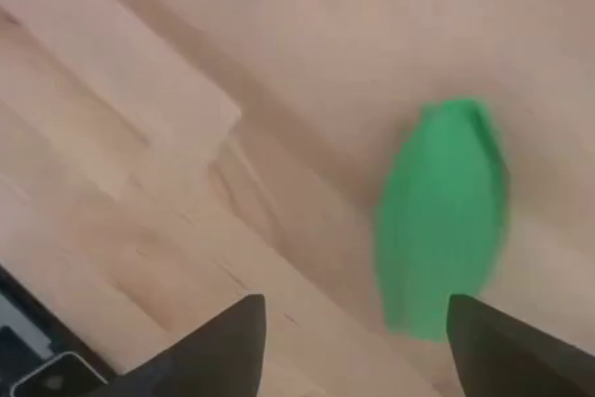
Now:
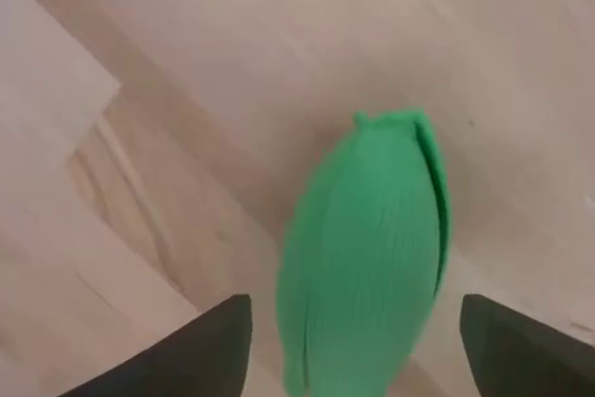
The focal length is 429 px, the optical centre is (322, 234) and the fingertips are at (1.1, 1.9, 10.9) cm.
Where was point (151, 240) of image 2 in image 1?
[270, 226]
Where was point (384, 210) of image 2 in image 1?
[449, 176]
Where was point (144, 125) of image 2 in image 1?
[261, 137]
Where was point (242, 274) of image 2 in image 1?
[342, 246]
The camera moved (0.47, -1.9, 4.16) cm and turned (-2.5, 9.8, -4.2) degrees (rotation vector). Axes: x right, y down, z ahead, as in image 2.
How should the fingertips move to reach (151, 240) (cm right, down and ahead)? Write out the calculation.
Same point in image 1: (270, 226)
Lens distortion: small
Without the rotation = (270, 226) rotated by (2.5, -9.8, 4.2) degrees = (195, 200)
Shift in x = 195 - 151 = 44 px
Pixels from centre = 195 - 322 = -127 px
Depth = (focal length × move right - pixels from centre × move ahead) / shift = (429 × 0.47 - (-127) × 4.16) / 44 = (201.63 - (-528.32)) / 44 = 729.95 / 44 = 16.6 cm
Right of the camera = (x - centre x) × depth / focal length = (151 - 322) × 16.6 / 429 = -6.6 cm
Down from the camera = (y - centre y) × depth / focal length = (240 - 234) × 16.6 / 429 = 0.2 cm
Offset = (right, down, depth) - fingertips = (-6.6, 0.2, 16.6) - (1.1, 1.9, 10.9) = (-7.7, -1.7, 5.7) cm
If I closed now, would that point be between the fingertips? no
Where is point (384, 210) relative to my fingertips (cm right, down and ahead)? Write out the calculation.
Same point in image 1: (449, 176)
Lens distortion: small
Without the rotation = (449, 176) rotated by (2.5, -9.8, 4.2) degrees = (377, 166)
Shift in y = 166 - 210 = -44 px
Pixels from centre = 166 - 234 = -68 px
Depth = (focal length × move down - pixels from centre × move ahead) / shift = (429 × (-1.9) - (-68) × 4.16) / (-44) = (-815.1 - (-282.88)) / (-44) = -532.22 / (-44) = 12.1 cm
Right of the camera = (x - centre x) × depth / focal length = (384 - 322) × 12.1 / 429 = 1.7 cm
Down from the camera = (y - centre y) × depth / focal length = (210 - 234) × 12.1 / 429 = -0.7 cm
Offset = (right, down, depth) - fingertips = (1.7, -0.7, 12.1) - (1.1, 1.9, 10.9) = (0.6, -2.6, 1.2) cm
If I closed now, would that point be between the fingertips? no
